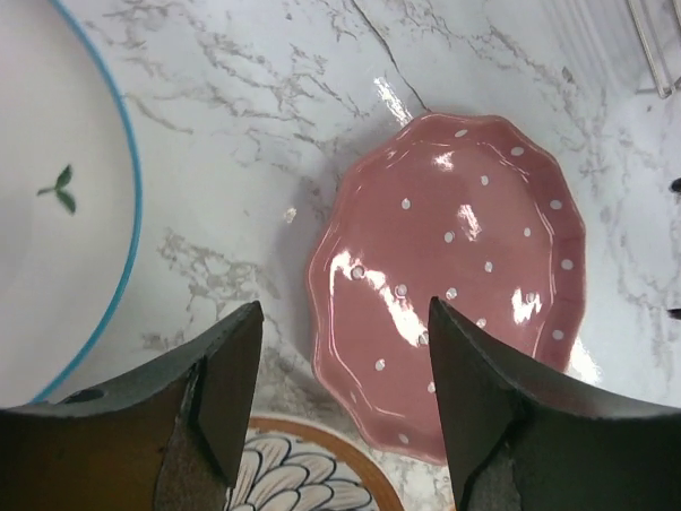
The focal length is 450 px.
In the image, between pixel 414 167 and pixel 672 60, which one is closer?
pixel 414 167

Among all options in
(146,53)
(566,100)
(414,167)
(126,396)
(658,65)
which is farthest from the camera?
(658,65)

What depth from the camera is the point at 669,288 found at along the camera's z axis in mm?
371

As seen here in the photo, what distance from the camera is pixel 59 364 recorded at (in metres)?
0.180

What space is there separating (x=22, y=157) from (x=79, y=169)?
0.064ft

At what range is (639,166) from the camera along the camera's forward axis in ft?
1.120

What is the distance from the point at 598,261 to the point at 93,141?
1.098 feet

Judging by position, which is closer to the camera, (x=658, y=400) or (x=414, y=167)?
(x=414, y=167)

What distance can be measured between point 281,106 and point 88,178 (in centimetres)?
9.3

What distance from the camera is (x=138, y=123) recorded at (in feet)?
0.634

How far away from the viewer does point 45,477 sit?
0.160 ft

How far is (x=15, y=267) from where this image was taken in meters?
0.172

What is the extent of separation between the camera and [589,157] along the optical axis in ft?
1.038

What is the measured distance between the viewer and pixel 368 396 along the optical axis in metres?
0.240

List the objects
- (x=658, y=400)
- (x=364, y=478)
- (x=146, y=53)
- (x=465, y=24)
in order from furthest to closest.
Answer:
(x=658, y=400) → (x=465, y=24) → (x=364, y=478) → (x=146, y=53)

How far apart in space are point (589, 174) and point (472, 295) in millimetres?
141

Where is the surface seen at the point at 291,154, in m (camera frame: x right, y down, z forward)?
(-0.025, -0.051, 0.223)

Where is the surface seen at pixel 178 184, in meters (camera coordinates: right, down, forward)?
(-0.074, -0.032, 0.202)

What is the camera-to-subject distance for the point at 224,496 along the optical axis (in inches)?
4.13

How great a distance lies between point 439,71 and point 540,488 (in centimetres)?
24.1

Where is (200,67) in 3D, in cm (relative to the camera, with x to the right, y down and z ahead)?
(-6.4, -8.6, 20.2)

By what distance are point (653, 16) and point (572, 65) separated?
0.102 metres

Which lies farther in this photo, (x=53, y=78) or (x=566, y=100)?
(x=566, y=100)
